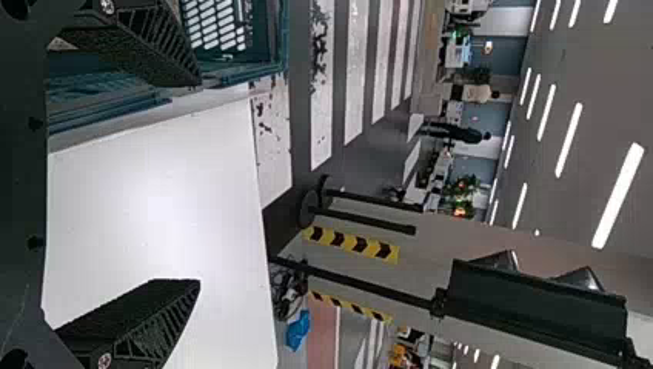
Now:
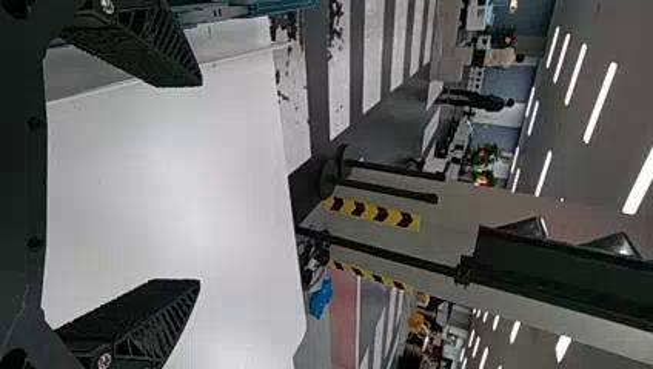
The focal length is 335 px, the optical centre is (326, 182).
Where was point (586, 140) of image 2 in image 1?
[557, 174]
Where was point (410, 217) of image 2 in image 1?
[388, 248]
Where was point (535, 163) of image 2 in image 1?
[511, 195]
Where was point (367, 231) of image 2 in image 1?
[345, 262]
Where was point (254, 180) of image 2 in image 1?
[228, 219]
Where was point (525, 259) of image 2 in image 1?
[498, 292]
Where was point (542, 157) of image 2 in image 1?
[518, 189]
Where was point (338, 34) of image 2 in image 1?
[321, 69]
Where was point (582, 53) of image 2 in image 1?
[552, 92]
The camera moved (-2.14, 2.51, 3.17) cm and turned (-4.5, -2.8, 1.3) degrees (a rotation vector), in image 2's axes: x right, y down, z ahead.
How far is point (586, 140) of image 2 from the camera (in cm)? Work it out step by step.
Match in image 1: (557, 174)
Lens distortion: small
Corrected for the turn = (557, 174) rotated by (4.5, 2.8, -1.3) degrees = (583, 141)
Shift in x = 583 - 586 = -3 px, too small to triangulate
Estimated depth ~ 534.4 cm
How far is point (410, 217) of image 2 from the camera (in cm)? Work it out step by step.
Match in image 1: (388, 248)
Lens distortion: small
Corrected for the turn = (388, 248) rotated by (4.5, 2.8, -1.3) degrees = (405, 220)
Shift in x = 405 - 410 = -5 px, too small to triangulate
Estimated depth ~ 252.8 cm
